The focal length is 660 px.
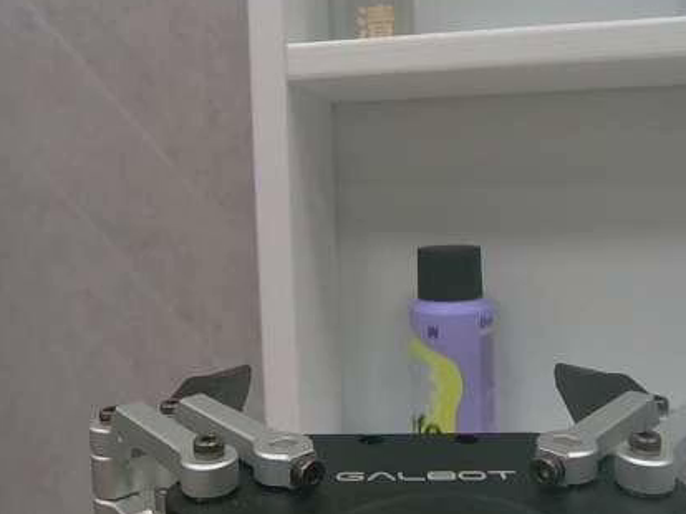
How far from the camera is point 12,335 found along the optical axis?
47.3cm

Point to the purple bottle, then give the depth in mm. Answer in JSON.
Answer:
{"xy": [453, 344], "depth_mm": 328}

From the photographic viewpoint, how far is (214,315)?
1.431 ft

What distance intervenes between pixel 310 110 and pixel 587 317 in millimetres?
198

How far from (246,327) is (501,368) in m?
0.165

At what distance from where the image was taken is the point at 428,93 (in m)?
0.354

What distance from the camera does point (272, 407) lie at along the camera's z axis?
319mm

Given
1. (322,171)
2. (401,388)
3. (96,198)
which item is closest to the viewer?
(322,171)

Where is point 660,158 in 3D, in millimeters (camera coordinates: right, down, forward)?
(179, -56, 357)

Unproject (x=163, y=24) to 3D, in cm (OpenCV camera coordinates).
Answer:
(-11.7, -15.3, 42.3)

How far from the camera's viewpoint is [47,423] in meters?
0.474

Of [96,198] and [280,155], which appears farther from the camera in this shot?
[96,198]

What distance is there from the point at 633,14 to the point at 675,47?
93 millimetres

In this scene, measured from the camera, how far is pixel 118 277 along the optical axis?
17.74 inches

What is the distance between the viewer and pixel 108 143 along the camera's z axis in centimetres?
44.3

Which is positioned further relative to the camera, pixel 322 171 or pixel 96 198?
pixel 96 198

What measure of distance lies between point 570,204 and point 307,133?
6.24 inches

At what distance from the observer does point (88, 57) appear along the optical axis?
1.439ft
